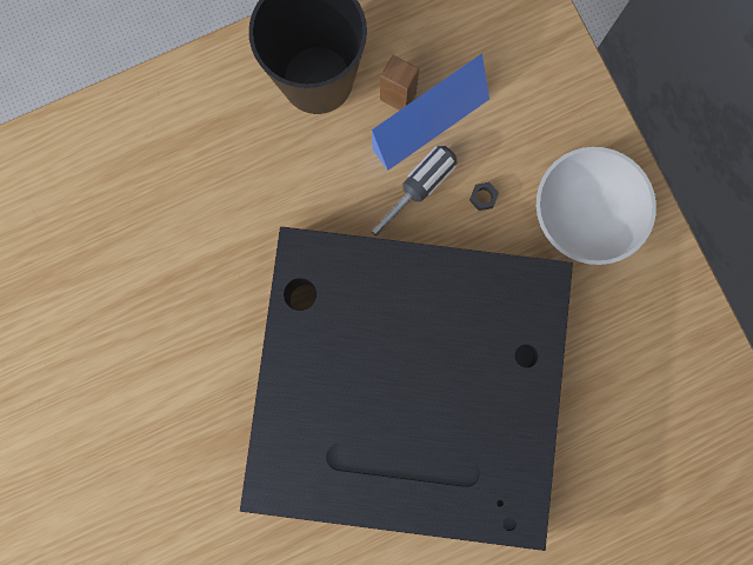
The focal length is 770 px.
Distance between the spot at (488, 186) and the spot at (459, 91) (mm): 76
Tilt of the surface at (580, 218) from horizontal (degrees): 0
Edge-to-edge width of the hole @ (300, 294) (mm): 24
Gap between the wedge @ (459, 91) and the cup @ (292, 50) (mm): 36
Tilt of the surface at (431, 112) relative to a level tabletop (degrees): 66
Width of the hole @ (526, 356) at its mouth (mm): 17
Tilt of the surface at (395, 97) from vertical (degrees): 0
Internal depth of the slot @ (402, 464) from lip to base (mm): 4
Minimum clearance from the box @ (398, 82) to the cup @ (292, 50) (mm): 17
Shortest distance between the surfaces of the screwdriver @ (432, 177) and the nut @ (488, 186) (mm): 20
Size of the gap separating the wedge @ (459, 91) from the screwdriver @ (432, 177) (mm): 12
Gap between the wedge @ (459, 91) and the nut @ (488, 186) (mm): 51
